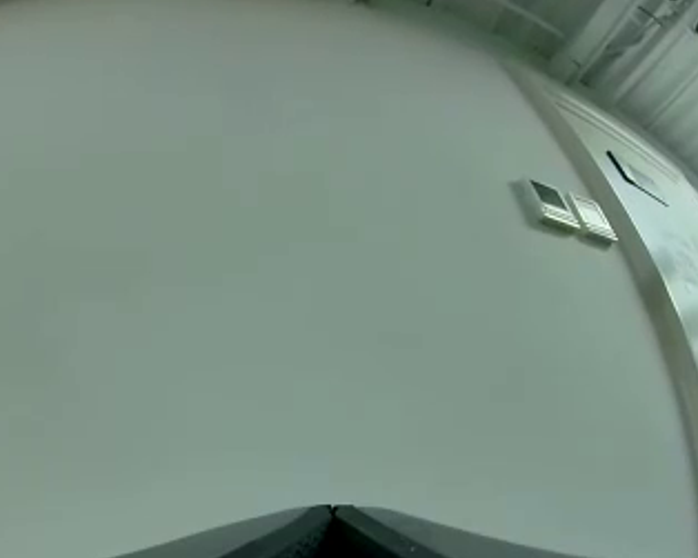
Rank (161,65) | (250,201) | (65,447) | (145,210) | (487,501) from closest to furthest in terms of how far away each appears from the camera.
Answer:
1. (65,447)
2. (487,501)
3. (145,210)
4. (250,201)
5. (161,65)

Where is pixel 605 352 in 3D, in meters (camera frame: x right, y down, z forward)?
(0.331, 0.081, 0.369)

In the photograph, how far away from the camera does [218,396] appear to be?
0.206 metres

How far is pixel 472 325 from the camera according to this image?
312mm

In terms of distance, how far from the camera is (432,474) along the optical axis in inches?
8.64

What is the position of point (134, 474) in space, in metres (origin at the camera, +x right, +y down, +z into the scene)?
(-0.134, 0.117, 0.161)

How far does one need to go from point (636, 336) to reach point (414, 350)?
40.4cm

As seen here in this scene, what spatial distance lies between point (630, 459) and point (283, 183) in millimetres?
497

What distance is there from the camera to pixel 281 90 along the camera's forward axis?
1.460 ft

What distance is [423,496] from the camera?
0.208 meters

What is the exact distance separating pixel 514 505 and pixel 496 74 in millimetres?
982

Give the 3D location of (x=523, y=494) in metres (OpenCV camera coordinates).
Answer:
(0.153, 0.177, 0.231)

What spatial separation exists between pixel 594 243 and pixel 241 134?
0.553 metres

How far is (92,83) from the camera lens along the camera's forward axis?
36.5 cm

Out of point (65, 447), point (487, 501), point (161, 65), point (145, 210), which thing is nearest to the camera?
point (65, 447)

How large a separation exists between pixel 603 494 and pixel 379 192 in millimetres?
405

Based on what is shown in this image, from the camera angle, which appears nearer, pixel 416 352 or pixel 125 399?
pixel 125 399

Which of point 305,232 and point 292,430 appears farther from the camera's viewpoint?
point 305,232

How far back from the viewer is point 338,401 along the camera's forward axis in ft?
0.755

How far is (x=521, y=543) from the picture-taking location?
0.207 m

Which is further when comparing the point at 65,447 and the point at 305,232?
the point at 305,232

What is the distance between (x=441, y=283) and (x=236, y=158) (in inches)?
9.61

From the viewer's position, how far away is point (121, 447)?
0.167m
